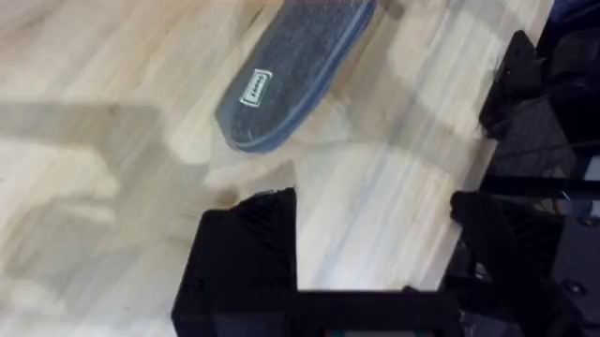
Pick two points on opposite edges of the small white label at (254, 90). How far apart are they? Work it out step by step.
True size ≈ 3.5 cm
Edges: (248, 105), (263, 70)
Size in pixels = √((263 - 248)² + (105 - 70)²) = 38 px
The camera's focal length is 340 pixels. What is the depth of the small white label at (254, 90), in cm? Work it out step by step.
Depth = focal length × true size / size in pixels = 340 × 3.5 / 38 = 31.3 cm
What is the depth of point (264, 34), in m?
0.374
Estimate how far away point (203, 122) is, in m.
0.348
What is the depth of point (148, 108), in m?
0.323
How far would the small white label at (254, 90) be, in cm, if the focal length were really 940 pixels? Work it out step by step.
Depth = focal length × true size / size in pixels = 940 × 3.5 / 38 = 86.6 cm
